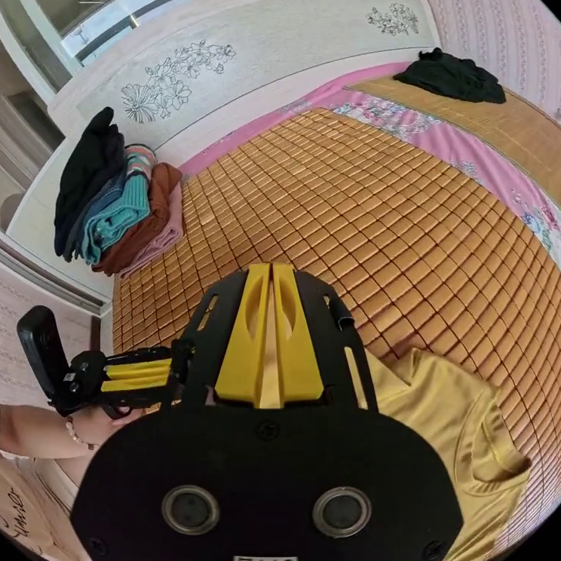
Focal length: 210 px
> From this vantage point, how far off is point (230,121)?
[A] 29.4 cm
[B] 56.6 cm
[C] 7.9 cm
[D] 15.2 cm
[B] 56.6 cm
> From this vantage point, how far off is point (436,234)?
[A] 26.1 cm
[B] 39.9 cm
[A] 26.1 cm
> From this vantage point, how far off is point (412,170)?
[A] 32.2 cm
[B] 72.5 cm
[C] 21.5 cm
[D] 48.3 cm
[A] 32.2 cm
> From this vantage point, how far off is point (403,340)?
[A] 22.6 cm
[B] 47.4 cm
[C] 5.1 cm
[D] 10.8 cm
[A] 22.6 cm
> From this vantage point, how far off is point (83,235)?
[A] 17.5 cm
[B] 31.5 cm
[B] 31.5 cm
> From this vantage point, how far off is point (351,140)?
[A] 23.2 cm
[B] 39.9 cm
[B] 39.9 cm
